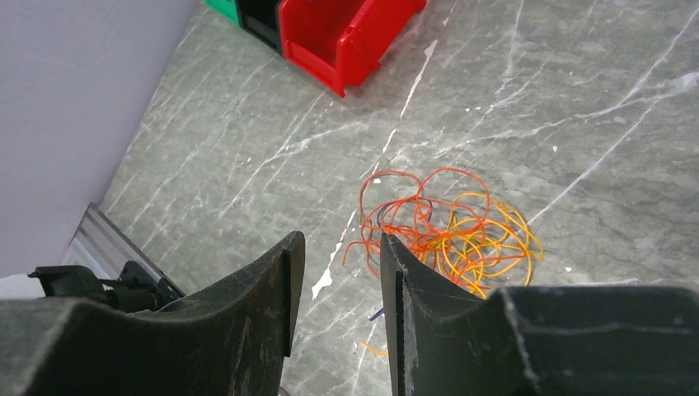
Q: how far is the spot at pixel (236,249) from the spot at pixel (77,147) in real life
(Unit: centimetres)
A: 38.9 centimetres
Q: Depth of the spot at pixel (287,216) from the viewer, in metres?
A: 0.450 metres
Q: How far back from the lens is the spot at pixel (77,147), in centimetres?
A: 61.7 centimetres
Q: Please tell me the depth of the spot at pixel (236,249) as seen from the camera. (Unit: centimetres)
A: 47.6 centimetres
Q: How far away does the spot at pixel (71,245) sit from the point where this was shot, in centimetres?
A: 66.9 centimetres
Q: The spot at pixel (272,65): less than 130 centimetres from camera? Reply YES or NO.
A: YES
